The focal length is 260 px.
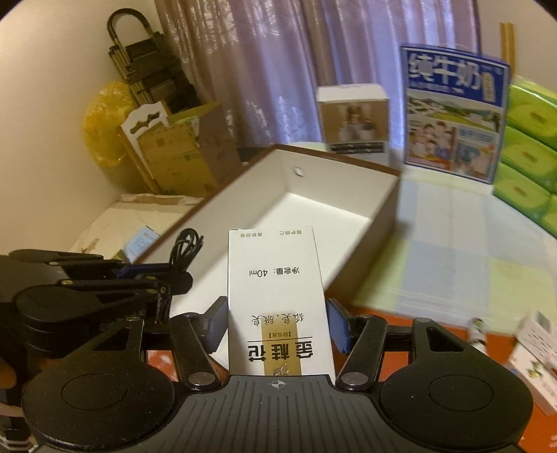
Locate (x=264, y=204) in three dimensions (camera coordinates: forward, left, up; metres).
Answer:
(0.509, 0.030, 0.072)

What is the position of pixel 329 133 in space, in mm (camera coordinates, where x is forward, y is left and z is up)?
(466, -96, 206)

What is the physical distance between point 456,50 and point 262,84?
4.398ft

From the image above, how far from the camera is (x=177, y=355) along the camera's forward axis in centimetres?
6.7

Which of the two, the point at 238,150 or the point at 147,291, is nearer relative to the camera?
the point at 147,291

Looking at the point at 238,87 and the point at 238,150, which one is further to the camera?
the point at 238,150

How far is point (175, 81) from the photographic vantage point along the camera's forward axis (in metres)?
1.496

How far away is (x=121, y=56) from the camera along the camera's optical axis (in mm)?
1084

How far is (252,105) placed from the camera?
1552 mm

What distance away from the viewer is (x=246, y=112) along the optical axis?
5.288 feet

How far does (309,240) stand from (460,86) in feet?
1.548

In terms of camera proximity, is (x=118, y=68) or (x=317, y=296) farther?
(x=118, y=68)

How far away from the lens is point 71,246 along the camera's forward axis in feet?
3.967

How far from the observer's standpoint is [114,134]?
1.100 m

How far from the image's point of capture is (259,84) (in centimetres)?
141.5

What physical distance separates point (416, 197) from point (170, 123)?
134.7 cm

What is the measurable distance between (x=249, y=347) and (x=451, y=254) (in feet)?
1.232

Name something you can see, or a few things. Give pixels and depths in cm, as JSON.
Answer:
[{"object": "gold label", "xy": [281, 343], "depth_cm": 12.5}]
